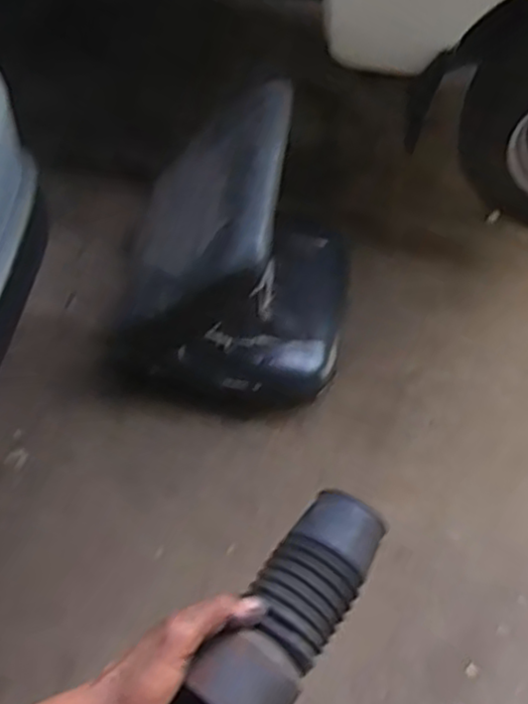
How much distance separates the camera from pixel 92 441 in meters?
1.443

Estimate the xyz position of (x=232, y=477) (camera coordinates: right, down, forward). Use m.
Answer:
(-0.065, 0.262, 1.479)

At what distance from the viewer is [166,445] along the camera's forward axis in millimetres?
1472

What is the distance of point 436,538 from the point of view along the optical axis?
1443 millimetres

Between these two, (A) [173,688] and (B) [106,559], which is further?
(B) [106,559]

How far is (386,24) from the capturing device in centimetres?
130.8

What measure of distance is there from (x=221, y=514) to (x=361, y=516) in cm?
98.3

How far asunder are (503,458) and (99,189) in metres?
1.209

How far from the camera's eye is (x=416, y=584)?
140.4cm

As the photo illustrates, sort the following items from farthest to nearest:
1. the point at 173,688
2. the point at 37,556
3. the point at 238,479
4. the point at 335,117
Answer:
the point at 335,117 → the point at 238,479 → the point at 37,556 → the point at 173,688

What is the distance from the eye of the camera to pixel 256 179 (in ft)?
3.944

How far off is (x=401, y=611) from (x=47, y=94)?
146.4 centimetres

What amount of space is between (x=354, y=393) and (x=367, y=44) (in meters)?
0.683

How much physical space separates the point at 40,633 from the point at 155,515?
0.306 m

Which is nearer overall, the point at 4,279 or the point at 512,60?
the point at 4,279

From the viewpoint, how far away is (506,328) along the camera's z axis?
167.0cm

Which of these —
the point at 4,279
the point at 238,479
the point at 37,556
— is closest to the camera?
the point at 4,279

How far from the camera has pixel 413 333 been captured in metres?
1.630

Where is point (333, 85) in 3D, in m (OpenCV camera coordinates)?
(0.166, -0.631, 1.758)

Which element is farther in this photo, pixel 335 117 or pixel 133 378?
pixel 335 117

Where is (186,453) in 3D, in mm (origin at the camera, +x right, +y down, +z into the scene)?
(-162, 211, 1472)

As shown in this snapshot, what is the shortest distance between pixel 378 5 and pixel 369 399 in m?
0.753

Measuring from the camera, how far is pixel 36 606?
1.299 metres
